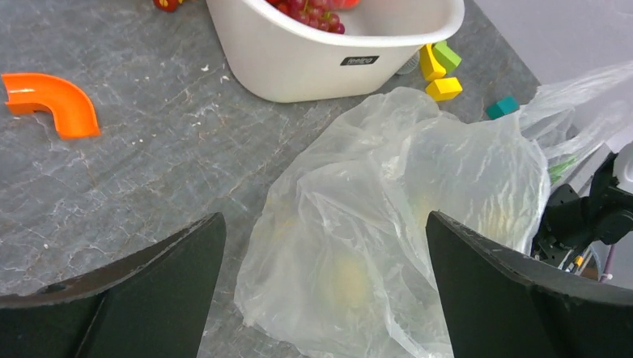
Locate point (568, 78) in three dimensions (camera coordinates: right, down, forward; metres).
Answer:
(0.506, -0.202, 0.676)

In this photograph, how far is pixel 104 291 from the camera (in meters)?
0.073

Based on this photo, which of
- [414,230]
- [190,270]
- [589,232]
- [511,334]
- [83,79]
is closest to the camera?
[511,334]

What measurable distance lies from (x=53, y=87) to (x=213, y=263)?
30.9 centimetres

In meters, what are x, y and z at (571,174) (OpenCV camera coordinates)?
(0.447, -0.008, 0.590)

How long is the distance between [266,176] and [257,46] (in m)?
0.135

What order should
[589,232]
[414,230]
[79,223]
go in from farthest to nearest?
[589,232], [79,223], [414,230]

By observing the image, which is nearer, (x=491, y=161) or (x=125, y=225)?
(x=491, y=161)

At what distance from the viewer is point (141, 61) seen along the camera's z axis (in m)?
0.392

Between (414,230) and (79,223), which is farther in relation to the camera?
(79,223)

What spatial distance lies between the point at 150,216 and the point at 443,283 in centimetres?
29.0

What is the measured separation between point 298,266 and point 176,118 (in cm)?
21.2

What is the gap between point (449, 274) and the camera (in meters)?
0.120

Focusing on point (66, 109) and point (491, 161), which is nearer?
point (491, 161)

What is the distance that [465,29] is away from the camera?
659mm

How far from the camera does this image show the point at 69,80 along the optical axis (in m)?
0.356

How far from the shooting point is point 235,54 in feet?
1.274

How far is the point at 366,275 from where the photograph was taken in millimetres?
261

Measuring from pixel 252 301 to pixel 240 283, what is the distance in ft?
0.095

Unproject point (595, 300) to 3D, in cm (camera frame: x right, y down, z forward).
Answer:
(4.7, 2.1, 5.7)

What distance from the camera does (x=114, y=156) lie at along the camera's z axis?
0.344 m

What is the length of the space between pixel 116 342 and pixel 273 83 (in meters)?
0.339

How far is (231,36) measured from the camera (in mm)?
376
